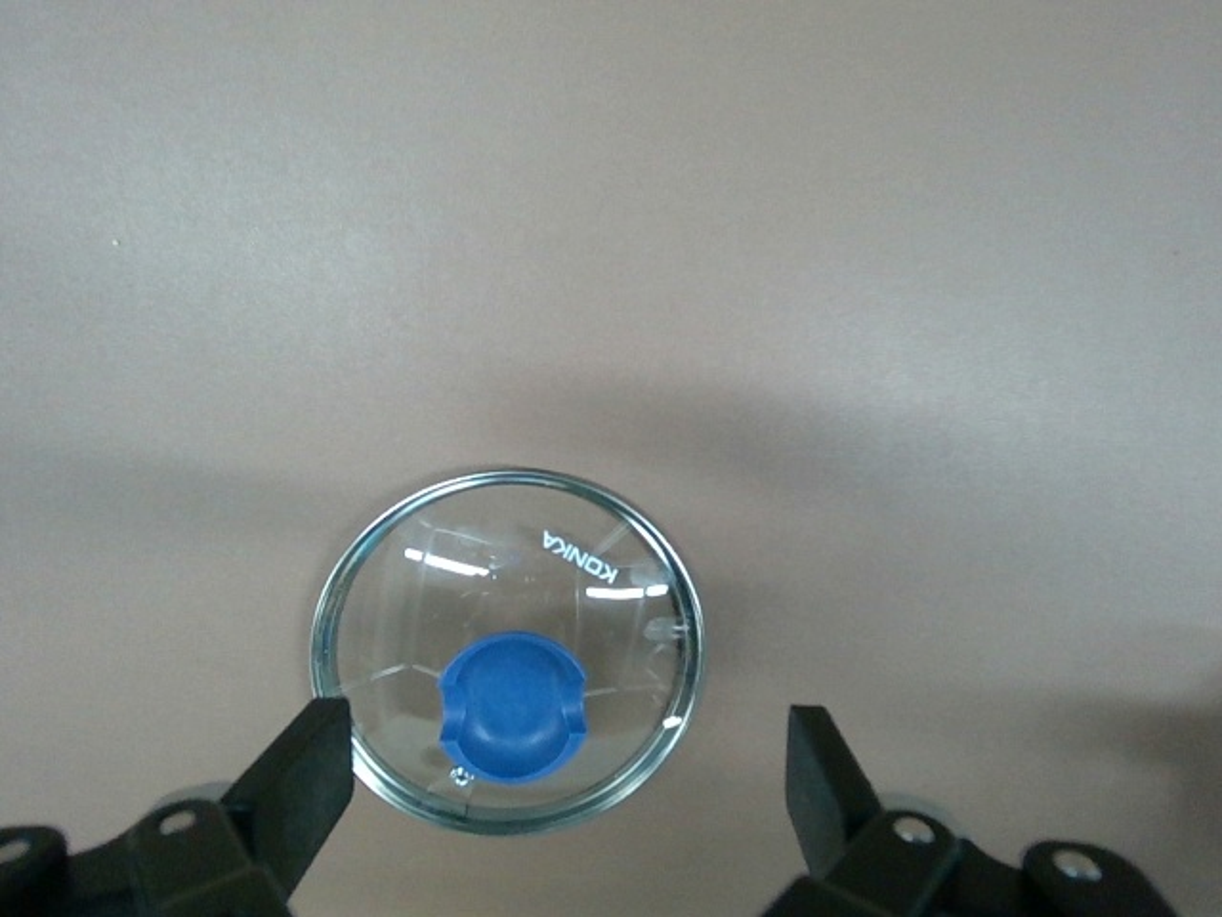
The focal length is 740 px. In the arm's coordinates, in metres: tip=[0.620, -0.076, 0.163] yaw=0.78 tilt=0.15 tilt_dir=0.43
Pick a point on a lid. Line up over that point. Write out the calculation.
Lid: pixel (503, 591)
Spot straight below the gripper: (541, 556)
Gap right in the picture ≈ -0.018 m
Gap up in the picture ≈ -0.015 m
Picture right, in the arm's axes = (cos(yaw), sin(yaw)) = (cos(0.78), sin(0.78)) = (0.711, 0.703)
Picture up, in the arm's axes = (-sin(yaw), cos(yaw)) = (-0.703, 0.711)
Move = gap right * picture right + gap up * picture up = -0.018 * (0.711, 0.703) + (-0.015) * (-0.703, 0.711) = (-0.002, -0.023) m
Goal = tip + move = (0.620, -0.076) + (-0.002, -0.023) = (0.618, -0.099) m
Distance to move = sqrt((-0.002)^2 + (-0.023)^2) = 0.023 m
Lined up to begin with (within 0.02 m)? 0.023 >= 0.02, so no
